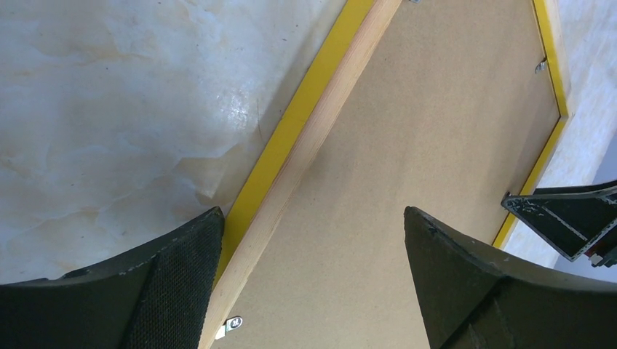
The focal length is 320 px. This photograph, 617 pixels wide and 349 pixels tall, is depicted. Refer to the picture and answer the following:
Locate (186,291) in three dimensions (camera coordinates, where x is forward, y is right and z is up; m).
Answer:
(0.104, -0.042, -0.039)

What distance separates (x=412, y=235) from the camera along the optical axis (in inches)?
5.29

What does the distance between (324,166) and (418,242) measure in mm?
69

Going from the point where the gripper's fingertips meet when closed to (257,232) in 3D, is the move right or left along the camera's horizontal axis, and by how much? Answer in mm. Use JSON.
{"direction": "left", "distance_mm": 28}

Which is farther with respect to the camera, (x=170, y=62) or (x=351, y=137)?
(x=351, y=137)

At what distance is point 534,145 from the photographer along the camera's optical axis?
0.367 m

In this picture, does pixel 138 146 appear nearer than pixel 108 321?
No

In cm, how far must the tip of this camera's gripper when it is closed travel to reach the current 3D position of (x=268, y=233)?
2.7

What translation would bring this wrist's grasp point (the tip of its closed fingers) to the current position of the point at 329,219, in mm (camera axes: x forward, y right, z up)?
(42, 10, -8)

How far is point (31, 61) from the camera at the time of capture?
9.6cm

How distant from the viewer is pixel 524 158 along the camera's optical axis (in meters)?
0.356

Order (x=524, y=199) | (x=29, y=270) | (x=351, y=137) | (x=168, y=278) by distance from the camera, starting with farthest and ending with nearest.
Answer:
(x=524, y=199)
(x=351, y=137)
(x=29, y=270)
(x=168, y=278)

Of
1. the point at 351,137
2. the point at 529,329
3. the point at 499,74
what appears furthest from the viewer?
the point at 499,74

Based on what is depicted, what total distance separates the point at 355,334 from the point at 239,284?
13.5cm

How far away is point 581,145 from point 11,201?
660 mm

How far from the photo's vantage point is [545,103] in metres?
0.353

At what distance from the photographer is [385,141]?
202 millimetres

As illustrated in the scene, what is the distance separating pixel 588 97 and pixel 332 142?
46.8 centimetres

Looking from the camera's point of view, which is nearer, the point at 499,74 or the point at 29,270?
the point at 29,270

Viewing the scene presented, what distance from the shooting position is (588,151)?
534 millimetres

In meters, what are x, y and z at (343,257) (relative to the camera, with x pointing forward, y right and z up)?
(0.210, 0.020, -0.056)

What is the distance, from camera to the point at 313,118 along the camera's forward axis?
0.511ft

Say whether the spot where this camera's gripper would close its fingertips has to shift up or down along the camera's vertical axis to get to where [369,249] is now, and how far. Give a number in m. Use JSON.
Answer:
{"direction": "down", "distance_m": 0.035}

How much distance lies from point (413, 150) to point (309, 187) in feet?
0.301

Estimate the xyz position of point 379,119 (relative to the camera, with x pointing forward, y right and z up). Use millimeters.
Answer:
(192, 40, 34)

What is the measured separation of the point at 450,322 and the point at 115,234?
0.421 ft

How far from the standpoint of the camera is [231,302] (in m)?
0.157
